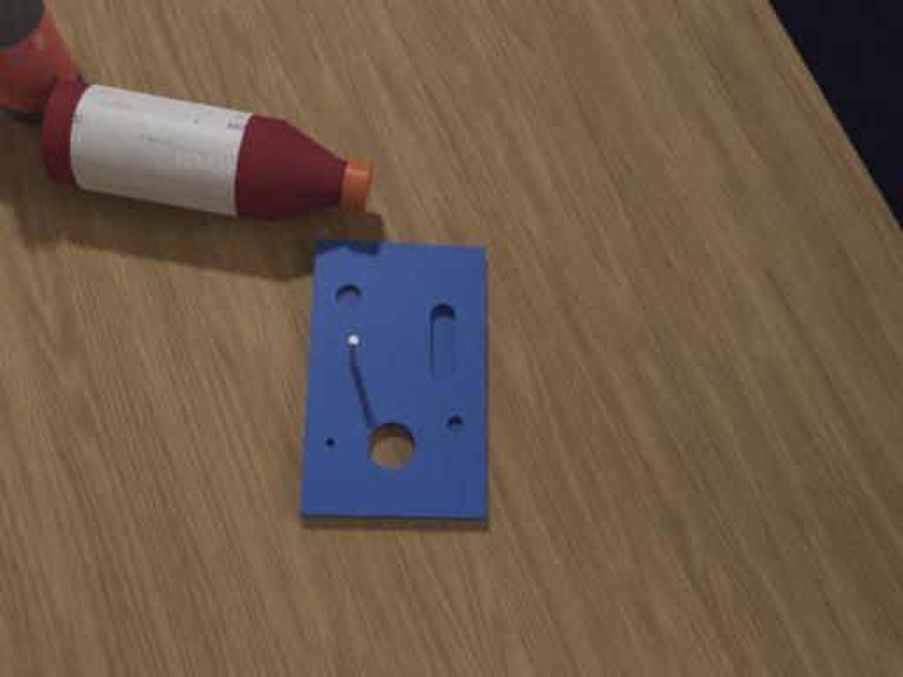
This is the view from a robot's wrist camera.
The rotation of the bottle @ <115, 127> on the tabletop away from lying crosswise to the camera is 8 degrees.
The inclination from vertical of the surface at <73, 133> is 64 degrees.
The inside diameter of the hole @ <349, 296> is 1.4 centimetres.
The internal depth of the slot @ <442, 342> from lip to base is 0.7 centimetres.
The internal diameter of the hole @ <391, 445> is 2.5 centimetres.
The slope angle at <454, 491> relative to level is 0 degrees.
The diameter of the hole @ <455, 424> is 0.9 centimetres.
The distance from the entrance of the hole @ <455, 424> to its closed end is 0.4 centimetres.
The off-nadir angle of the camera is 19 degrees.
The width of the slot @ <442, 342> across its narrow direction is 1.4 centimetres.
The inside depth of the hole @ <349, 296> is 0.4 centimetres.
